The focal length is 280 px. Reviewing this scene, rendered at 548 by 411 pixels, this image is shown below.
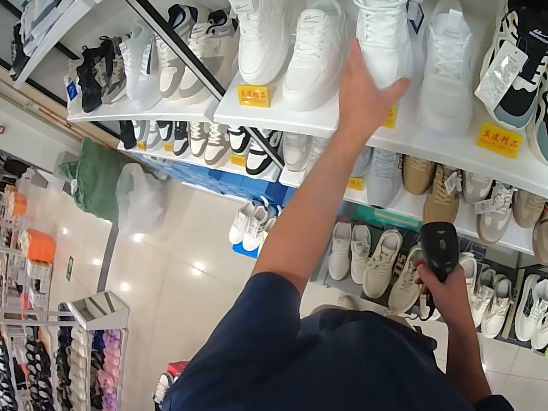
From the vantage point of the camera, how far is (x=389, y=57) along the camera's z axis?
35.3 cm

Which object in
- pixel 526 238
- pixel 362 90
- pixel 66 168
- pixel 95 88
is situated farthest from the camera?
pixel 66 168

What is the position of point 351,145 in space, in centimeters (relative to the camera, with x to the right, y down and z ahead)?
(10.5, -8.5, 37.2)

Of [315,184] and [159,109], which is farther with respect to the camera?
[159,109]

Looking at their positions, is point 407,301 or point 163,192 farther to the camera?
point 163,192

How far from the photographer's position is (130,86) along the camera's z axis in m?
0.711

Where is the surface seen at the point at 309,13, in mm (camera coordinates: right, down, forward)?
(47, -349, 418)

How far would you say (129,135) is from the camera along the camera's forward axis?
130.0 centimetres

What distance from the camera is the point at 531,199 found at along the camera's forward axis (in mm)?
532

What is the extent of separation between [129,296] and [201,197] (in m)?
1.107

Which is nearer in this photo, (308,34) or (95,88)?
(308,34)

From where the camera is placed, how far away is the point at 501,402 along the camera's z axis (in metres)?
0.250

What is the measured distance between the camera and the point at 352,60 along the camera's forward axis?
0.378 metres

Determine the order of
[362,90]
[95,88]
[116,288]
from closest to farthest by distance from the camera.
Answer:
[362,90] < [95,88] < [116,288]

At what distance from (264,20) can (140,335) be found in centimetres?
227.1

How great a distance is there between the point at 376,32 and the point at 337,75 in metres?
0.128

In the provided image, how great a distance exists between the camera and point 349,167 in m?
0.383

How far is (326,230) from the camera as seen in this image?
38.9cm

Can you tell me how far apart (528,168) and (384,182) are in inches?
16.99

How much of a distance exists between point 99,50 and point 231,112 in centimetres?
70.6

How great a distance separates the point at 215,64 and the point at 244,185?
873 mm

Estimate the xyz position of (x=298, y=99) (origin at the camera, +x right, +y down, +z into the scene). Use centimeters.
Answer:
(3.7, -18.6, 46.6)

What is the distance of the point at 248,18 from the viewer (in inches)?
16.45
